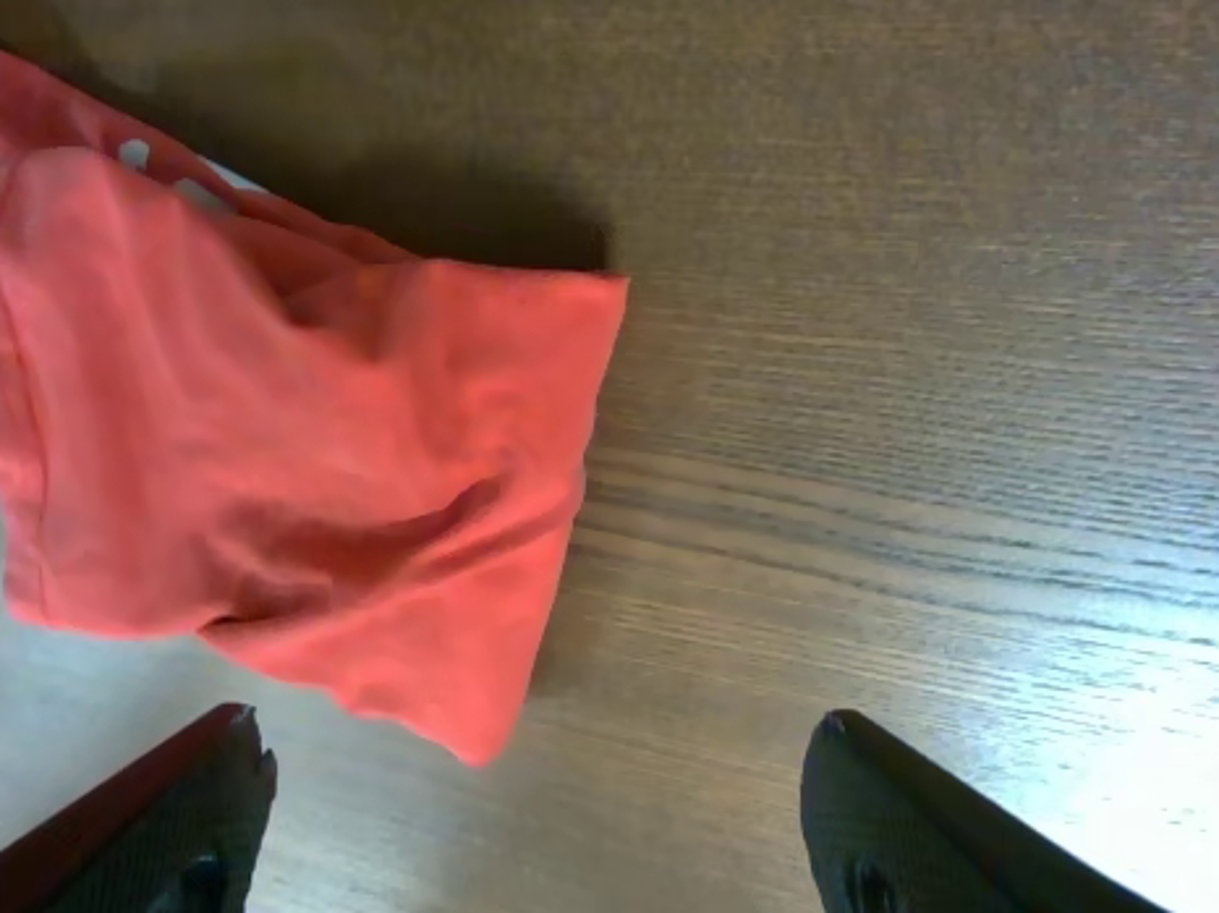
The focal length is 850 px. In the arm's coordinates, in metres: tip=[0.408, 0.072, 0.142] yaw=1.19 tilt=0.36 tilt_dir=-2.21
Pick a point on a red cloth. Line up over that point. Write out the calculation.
Red cloth: pixel (260, 404)
Going straight down, the gripper lands at: (727, 395)
Offset right in the image ~ -0.109 m
Offset up in the image ~ 0.001 m
Image right, in the arm's axes = (cos(yaw), sin(yaw)) = (cos(1.19), sin(1.19)) = (0.372, 0.928)
Image up, in the arm's axes = (-sin(yaw), cos(yaw)) = (-0.928, 0.372)
Move = offset right * image right + offset up * image up = -0.109 * (0.372, 0.928) + 0.001 * (-0.928, 0.372) = (-0.041, -0.101) m
New position = tip + move = (0.408, 0.072) + (-0.041, -0.101) = (0.367, -0.029) m
Length of the move = sqrt((-0.041)**2 + (-0.101)**2) = 0.109 m
Lined up before moving (within 0.02 m)? 0.109 >= 0.02, so no
